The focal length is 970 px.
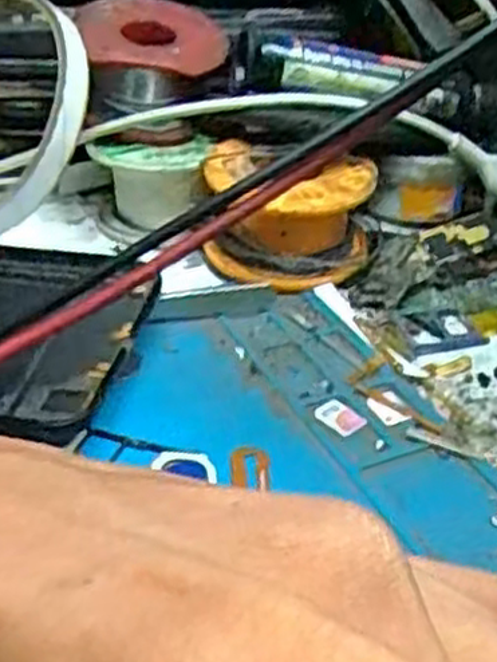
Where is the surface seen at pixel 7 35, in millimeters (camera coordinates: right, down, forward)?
(-85, -103, 354)

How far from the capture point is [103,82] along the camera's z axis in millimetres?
324

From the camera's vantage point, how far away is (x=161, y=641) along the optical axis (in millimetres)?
84

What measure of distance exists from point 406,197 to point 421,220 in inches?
0.43

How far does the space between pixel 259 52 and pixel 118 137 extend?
54mm

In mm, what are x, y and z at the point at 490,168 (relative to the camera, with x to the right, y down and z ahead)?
(83, -55, 333)

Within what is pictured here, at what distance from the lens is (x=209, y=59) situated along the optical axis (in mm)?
328

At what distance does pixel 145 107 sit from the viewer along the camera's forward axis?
330mm

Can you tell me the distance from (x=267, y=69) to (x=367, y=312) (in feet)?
0.285

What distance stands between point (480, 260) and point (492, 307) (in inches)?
1.08

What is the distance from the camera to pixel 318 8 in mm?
366

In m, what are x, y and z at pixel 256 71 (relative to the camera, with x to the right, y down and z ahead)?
(0.003, -0.082, 0.318)

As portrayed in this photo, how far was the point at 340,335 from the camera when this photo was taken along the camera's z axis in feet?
0.933

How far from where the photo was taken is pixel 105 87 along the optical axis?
1.068 feet

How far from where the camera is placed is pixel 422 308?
29.6 cm

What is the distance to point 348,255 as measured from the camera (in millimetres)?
314

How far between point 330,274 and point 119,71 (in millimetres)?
96

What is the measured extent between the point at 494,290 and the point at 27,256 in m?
0.145
